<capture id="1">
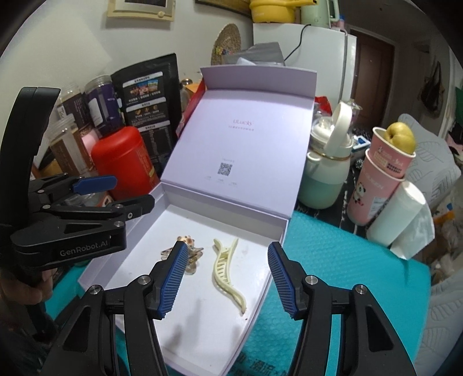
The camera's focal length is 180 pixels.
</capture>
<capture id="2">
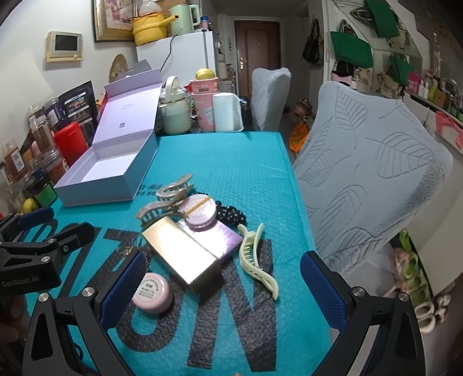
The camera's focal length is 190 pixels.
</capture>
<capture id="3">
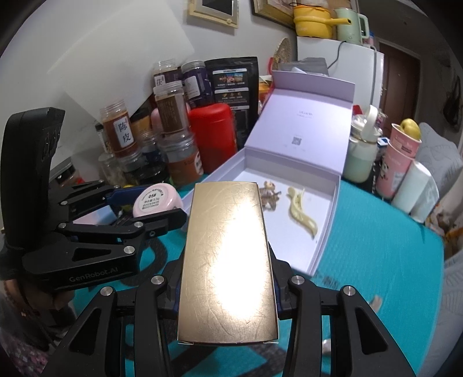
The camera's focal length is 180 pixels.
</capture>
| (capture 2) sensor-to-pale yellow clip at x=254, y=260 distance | 20.4 centimeters. |
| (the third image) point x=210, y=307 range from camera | 7.0 centimeters. |
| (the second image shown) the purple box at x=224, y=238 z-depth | 23.6 centimeters. |
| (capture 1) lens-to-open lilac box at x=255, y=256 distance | 24.9 centimeters. |
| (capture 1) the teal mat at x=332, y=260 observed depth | 22.5 centimeters. |
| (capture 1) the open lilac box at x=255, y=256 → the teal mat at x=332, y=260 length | 12.1 centimeters. |
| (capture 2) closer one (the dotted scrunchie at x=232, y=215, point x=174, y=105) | The dotted scrunchie at x=232, y=215. |
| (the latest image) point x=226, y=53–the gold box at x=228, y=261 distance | 71.7 centimeters. |
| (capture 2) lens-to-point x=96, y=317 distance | 4.6 centimeters. |
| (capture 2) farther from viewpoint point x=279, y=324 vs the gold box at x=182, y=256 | The gold box at x=182, y=256. |
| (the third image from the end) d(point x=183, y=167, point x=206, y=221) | 9.7 centimeters. |
